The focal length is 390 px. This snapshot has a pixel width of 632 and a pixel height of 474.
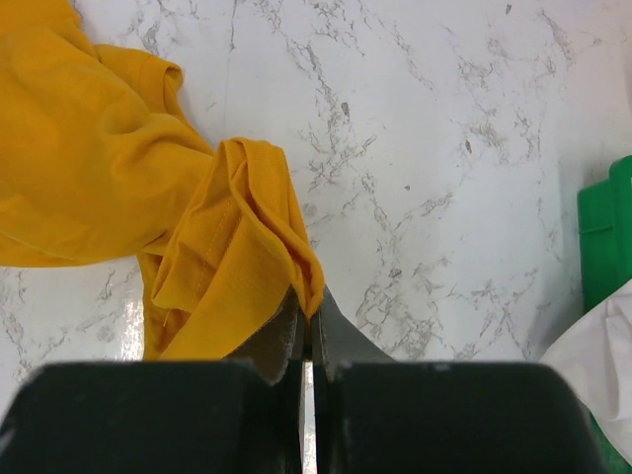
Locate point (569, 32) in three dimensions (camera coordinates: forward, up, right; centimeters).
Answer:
(42.8, 23.1, 28.6)

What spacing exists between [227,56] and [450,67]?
225 millimetres

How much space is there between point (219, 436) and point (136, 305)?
0.312 m

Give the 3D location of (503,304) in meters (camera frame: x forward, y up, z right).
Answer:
(0.360, -0.063, 0.177)

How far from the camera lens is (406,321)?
0.342 m

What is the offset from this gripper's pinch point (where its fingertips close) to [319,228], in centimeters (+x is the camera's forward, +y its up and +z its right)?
(19.5, 2.9, 0.7)

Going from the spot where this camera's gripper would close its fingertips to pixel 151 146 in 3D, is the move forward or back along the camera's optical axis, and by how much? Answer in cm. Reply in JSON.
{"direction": "forward", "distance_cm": 13.5}

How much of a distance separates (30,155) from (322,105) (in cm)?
24.2

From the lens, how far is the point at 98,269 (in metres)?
0.309

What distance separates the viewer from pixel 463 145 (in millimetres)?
381

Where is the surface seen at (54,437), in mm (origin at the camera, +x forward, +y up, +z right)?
(30, -16, -20)

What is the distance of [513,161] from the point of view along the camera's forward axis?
38.8cm

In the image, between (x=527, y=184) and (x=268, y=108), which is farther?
(x=527, y=184)

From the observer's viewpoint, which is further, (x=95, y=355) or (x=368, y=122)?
(x=368, y=122)

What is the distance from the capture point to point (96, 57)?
0.317m

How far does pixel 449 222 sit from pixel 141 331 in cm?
28.7

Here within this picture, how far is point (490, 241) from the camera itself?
368 mm

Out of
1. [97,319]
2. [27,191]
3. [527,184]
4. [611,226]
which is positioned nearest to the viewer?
[27,191]

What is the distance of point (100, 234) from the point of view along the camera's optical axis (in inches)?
11.22

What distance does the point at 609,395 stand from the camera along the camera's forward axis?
0.290 metres

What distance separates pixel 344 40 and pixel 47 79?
0.849ft

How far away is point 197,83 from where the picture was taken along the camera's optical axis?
1.144 ft

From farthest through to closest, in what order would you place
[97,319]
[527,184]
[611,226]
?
[527,184], [611,226], [97,319]

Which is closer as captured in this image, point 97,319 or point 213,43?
point 97,319

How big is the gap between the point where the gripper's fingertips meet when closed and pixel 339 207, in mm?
208

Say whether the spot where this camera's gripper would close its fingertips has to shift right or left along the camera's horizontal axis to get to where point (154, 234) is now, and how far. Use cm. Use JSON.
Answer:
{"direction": "left", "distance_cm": 11.8}

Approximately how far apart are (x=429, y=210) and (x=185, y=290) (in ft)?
0.780
